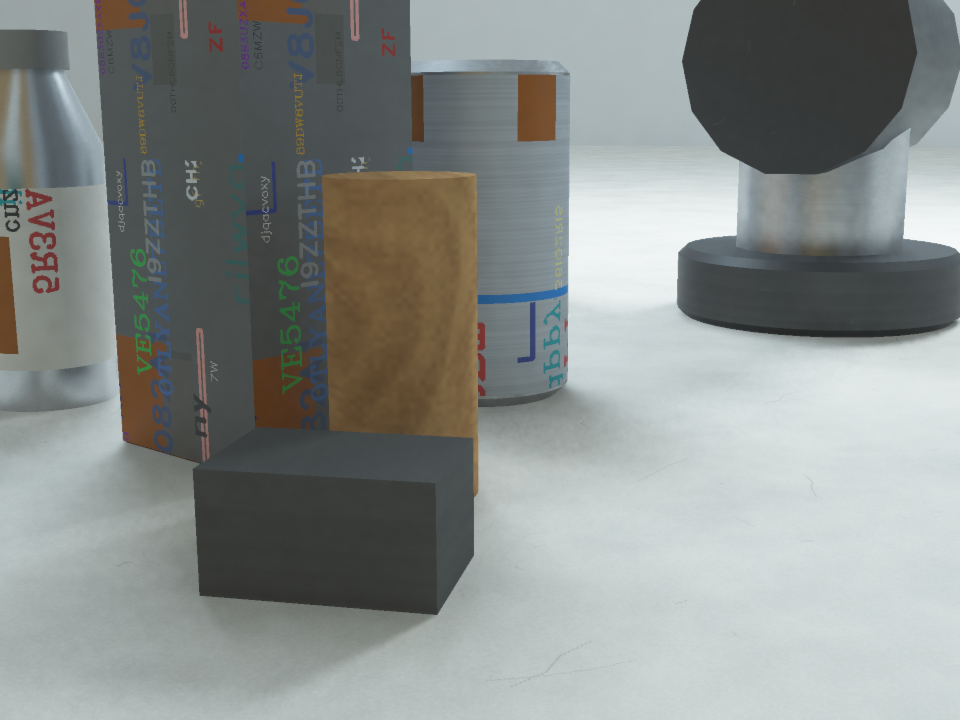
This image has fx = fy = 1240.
Input: At what distance from the camera does the block @ [336, 519] appear?
a) 26.6cm
b) 55.6cm
c) 12.7cm
Output: a) 26.6cm
Input: Check whether the point at [649, 4] lies at a greater depth than the point at [408, 104].
a) No
b) Yes
Output: b) Yes
Input: How do the point at [201, 256] and the point at [296, 443] compare, which is closer to the camera?
a) the point at [201, 256]
b) the point at [296, 443]
Output: b) the point at [296, 443]
Input: Depth of the point at [49, 251] minus depth of the cylinder @ [402, 303]?
a) 43.4cm
b) 27.9cm
c) 18.0cm
d) 11.6cm
Output: d) 11.6cm
Input: How far is it from the cylinder @ [402, 303] over to the point at [296, 443]?
a) 10.7cm
b) 5.1cm
Output: b) 5.1cm
Input: quick q: the point at [262, 139] under 20cm from the cam?
a) Yes
b) No
Output: b) No
